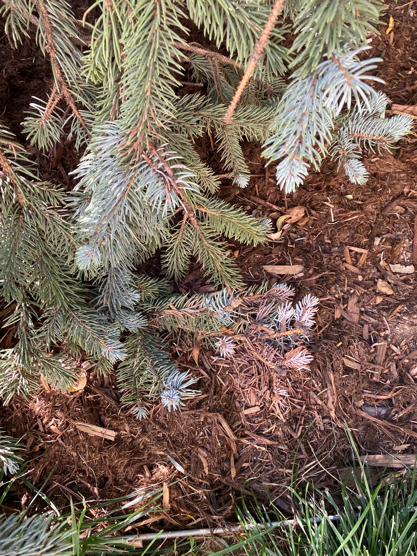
Between the spot at pixel (21, 102) and the spot at pixel (64, 55), the one that lies farther from the camera is the spot at pixel (21, 102).
The z-distance from the camera to the wood chip at pixel (95, 430) is 548 millimeters.
The wood chip at pixel (95, 430) and the spot at pixel (64, 55) are 469 millimeters apart.
From the spot at pixel (373, 386) to the spot at pixel (388, 372) it is 33 millimeters.
The camera's distance to the spot at pixel (373, 386) comes out to 579 millimeters.
The spot at pixel (388, 372) sits 584 millimeters from the camera.
